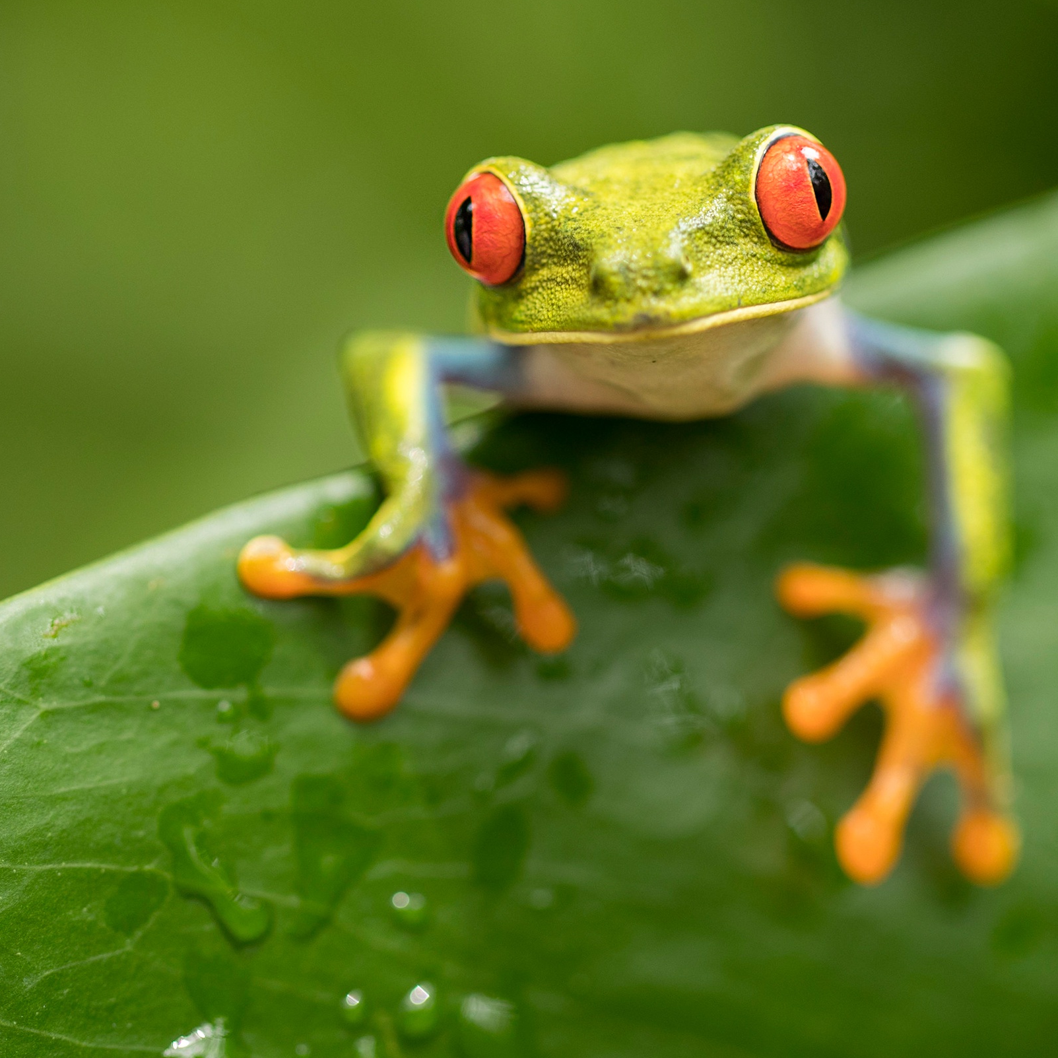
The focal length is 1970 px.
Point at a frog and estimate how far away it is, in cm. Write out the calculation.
Location: (684, 348)
Opposite edges: (449, 249), (1004, 697)
Size in pixels = sqrt((1004 - 449)^2 + (697 - 249)^2) = 713 px
Physical size: about 3.1 cm
Depth = focal length * physical size / size in pixels = 1970 * 3.1 / 713 = 8.6 cm
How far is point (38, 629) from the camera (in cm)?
7.3
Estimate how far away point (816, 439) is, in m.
0.090
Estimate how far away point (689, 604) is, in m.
0.086
